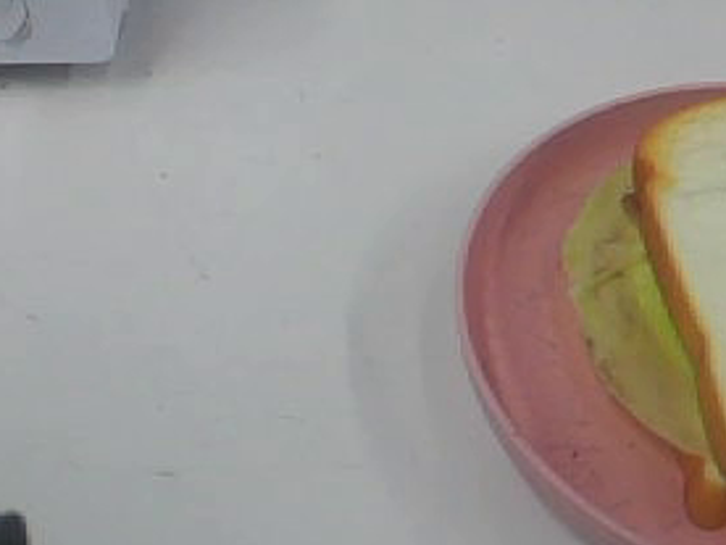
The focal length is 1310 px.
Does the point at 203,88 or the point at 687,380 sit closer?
the point at 687,380

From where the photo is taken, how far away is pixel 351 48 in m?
0.544

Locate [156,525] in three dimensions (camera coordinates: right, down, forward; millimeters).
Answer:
(-62, 76, 399)

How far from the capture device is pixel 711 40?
1.781 feet

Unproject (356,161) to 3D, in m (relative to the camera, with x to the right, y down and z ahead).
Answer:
(-0.002, -0.042, 0.500)

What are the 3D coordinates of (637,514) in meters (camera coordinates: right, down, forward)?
(0.082, 0.072, 0.390)

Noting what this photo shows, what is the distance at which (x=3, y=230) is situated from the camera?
48.0cm

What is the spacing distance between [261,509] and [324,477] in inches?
0.86

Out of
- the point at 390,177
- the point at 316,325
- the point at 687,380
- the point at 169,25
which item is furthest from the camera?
the point at 169,25

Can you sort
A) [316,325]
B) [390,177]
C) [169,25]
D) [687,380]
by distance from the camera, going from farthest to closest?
1. [169,25]
2. [390,177]
3. [316,325]
4. [687,380]

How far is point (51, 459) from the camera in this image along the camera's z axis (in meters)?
0.415

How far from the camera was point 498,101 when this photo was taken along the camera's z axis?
521mm

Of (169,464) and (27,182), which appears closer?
(169,464)

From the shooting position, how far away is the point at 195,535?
396 millimetres

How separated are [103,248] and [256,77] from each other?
10.5 cm

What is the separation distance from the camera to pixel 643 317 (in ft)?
1.345

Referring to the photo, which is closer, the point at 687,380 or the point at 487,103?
the point at 687,380

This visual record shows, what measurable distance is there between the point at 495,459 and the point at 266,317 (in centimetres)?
9.5

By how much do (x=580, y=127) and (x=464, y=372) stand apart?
0.102 meters

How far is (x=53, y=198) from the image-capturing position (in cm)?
49.1

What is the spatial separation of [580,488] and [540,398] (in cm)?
3.4

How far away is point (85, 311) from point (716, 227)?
21.3 centimetres

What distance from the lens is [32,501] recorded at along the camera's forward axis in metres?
0.406
